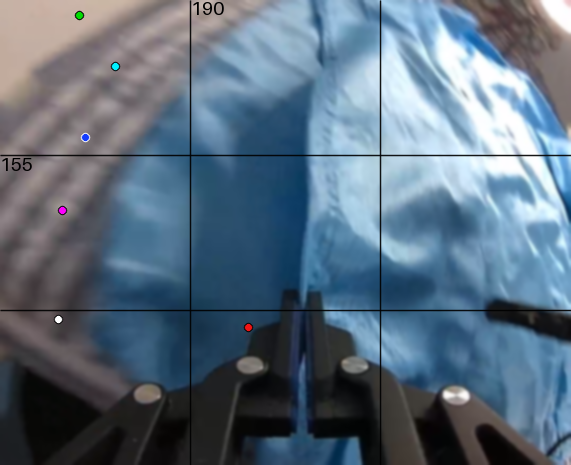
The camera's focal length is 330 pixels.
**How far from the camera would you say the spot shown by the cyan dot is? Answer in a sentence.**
In this image, the depth of the spot shown by the cyan dot is roughly 0.174 metres.

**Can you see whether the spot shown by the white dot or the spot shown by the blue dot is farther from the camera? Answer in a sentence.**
Of the spot shown by the white dot and the spot shown by the blue dot, the more remote from the camera is the spot shown by the blue dot.

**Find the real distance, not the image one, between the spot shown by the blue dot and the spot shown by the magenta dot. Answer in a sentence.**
The distance separating the spot shown by the blue dot and the spot shown by the magenta dot is roughly 0.045 metres.

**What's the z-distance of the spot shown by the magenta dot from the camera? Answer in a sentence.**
From the viewpoint of this photo, the spot shown by the magenta dot is 0.140 metres away.

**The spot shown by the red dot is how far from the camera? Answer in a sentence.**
The scene depth at the spot shown by the red dot is 0.156 metres.

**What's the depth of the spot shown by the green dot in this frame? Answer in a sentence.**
Seen from the camera, the spot shown by the green dot lies at a depth of 0.155 metres.

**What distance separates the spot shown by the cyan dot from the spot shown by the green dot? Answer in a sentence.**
The actual distance between the spot shown by the cyan dot and the spot shown by the green dot is close to 0.055 metres.

